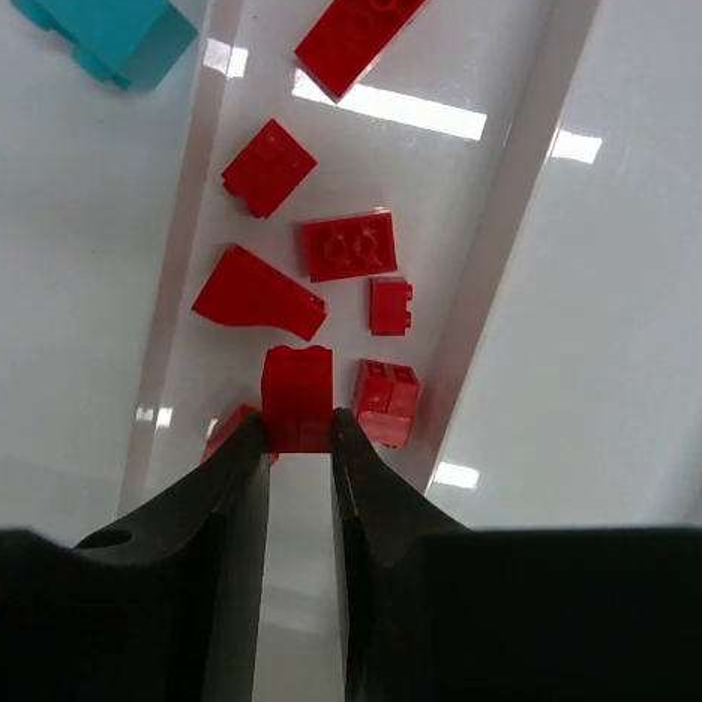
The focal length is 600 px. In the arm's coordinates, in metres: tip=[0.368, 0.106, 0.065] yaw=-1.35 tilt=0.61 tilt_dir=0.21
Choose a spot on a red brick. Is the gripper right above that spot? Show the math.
Red brick: at (297, 390)
Going straight down, the gripper lands at: (301, 422)
Gap right in the image: about 0.000 m
Gap up in the image: about 0.009 m
Image right, in the arm's axes = (cos(yaw), sin(yaw)) = (cos(-1.35), sin(-1.35)) = (0.219, -0.976)
Image up, in the arm's axes = (-sin(yaw), cos(yaw)) = (0.976, 0.219)
Move = gap right * image right + gap up * image up = 0.000 * (0.219, -0.976) + 0.009 * (0.976, 0.219) = (0.009, 0.002) m
Target = tip + move = (0.368, 0.106) + (0.009, 0.002) = (0.377, 0.108) m
Length of the move = sqrt(0.009^2 + 0.002^2) = 0.009 m
Lined up (within 0.02 m)? 0.009 < 0.02, so yes
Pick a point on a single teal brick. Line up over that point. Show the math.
Single teal brick: at (105, 24)
Going straight down, the gripper lands at: (301, 422)
Gap right in the image: about -0.039 m
Gap up in the image: about 0.091 m
Image right, in the arm's axes = (cos(yaw), sin(yaw)) = (cos(-1.35), sin(-1.35)) = (0.219, -0.976)
Image up, in the arm's axes = (-sin(yaw), cos(yaw)) = (0.976, 0.219)
Move = gap right * image right + gap up * image up = -0.039 * (0.219, -0.976) + 0.091 * (0.976, 0.219) = (0.080, 0.058) m
Target = tip + move = (0.368, 0.106) + (0.080, 0.058) = (0.448, 0.164) m
Length of the move = sqrt(0.080^2 + 0.058^2) = 0.099 m
Lined up already (within 0.02 m)? 0.099 >= 0.02, so no
